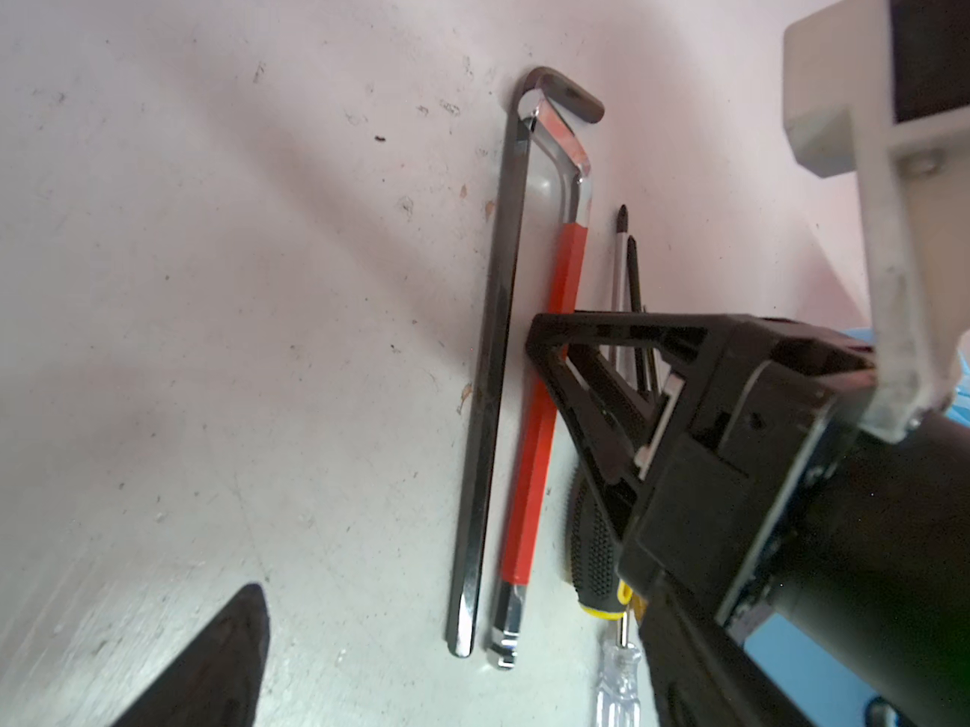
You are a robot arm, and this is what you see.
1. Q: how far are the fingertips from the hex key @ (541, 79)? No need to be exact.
Distance is 0.17 m.
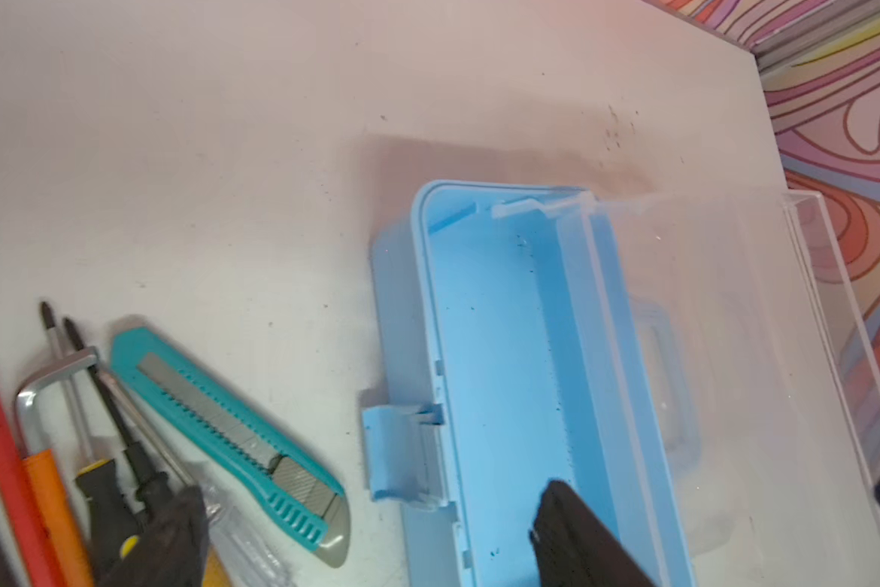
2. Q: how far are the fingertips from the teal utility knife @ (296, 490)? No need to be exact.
Distance is 0.19 m.
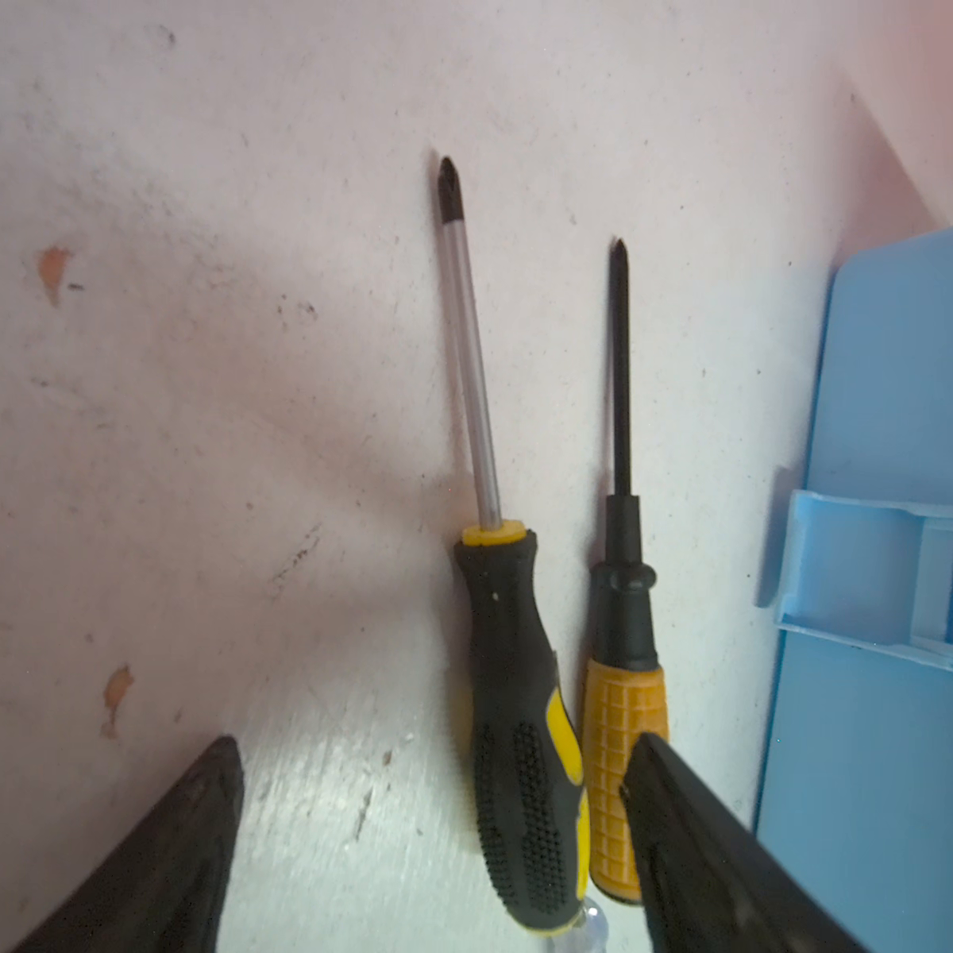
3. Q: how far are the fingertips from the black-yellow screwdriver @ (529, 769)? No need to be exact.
Distance is 0.03 m.
